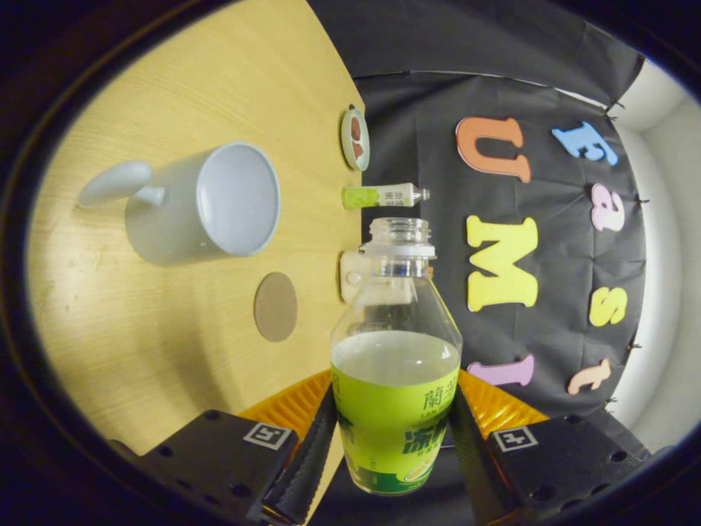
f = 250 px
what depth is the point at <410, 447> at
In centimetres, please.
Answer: Around 8.0 centimeters.
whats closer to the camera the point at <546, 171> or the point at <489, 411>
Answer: Should be the point at <489, 411>.
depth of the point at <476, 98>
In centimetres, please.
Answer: Roughly 68.5 centimeters from the viewpoint.
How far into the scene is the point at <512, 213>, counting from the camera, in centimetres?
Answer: 72.0 centimeters, roughly.
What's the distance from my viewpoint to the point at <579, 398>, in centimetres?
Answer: 61.1 centimeters, roughly.
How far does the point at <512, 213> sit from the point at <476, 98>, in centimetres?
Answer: Looks like 59.2 centimeters.
